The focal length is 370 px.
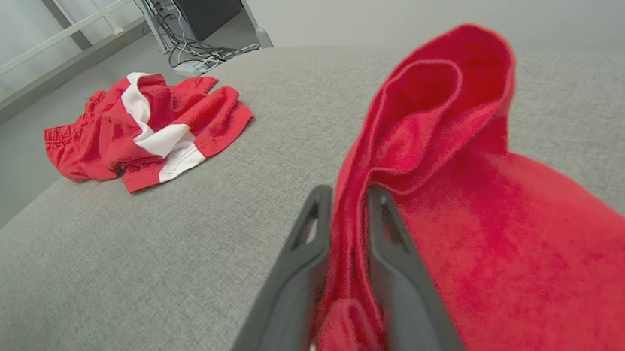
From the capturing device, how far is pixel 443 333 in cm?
5.9

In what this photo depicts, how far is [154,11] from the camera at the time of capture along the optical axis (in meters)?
2.04

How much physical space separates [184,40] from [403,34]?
5.459 ft

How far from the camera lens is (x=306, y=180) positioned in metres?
0.25

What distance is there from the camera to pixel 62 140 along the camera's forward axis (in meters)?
0.44

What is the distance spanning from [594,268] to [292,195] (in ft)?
0.55

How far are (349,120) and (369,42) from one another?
565 mm

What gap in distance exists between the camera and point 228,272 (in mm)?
218

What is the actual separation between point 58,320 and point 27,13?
121.89 inches

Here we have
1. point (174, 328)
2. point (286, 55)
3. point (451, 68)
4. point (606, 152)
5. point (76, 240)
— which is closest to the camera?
point (451, 68)

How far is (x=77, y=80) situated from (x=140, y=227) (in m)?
2.92

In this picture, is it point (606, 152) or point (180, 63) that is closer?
point (606, 152)

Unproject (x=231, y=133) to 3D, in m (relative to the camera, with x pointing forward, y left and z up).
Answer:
(0.344, 0.073, 0.039)

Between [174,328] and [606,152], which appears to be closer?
[606,152]

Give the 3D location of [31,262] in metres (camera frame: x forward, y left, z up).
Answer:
(0.332, 0.239, -0.074)

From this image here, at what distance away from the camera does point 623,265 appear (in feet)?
0.39

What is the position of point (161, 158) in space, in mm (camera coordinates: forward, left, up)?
(347, 135, 15)

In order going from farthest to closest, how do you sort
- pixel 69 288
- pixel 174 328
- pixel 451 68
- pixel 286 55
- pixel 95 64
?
pixel 95 64
pixel 286 55
pixel 69 288
pixel 174 328
pixel 451 68

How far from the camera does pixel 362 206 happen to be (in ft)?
0.31

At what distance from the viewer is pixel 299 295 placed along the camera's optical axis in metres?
0.07

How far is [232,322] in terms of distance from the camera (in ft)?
0.63

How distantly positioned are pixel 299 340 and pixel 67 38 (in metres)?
3.35
